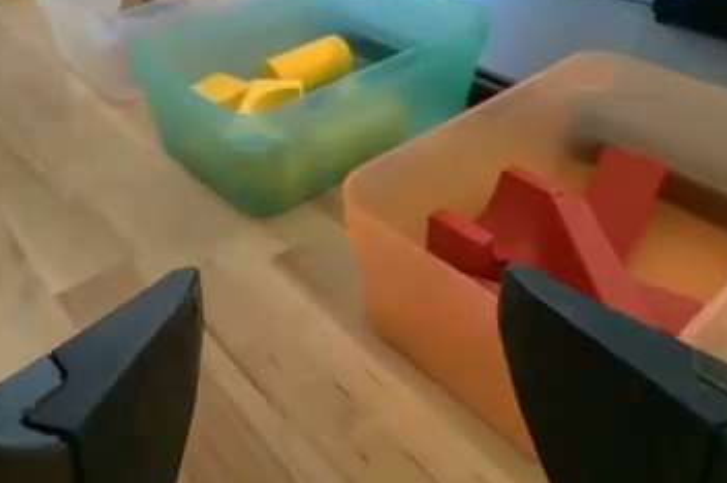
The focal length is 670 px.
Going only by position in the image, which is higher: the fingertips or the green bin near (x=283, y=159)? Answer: The green bin near (x=283, y=159)
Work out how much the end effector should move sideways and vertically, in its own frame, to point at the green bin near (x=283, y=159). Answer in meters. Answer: 0.017m left; 0.050m down
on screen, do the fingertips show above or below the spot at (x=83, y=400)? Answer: Above
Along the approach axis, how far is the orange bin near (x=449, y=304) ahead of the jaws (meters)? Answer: 0.102m
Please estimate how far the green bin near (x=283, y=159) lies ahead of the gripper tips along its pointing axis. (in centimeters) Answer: 21.9cm
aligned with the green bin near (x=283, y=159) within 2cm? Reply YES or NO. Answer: NO
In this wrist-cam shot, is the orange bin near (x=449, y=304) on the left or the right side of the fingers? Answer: Right
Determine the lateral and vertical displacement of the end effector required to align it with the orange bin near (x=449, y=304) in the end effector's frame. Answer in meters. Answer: 0.041m right; 0.062m down
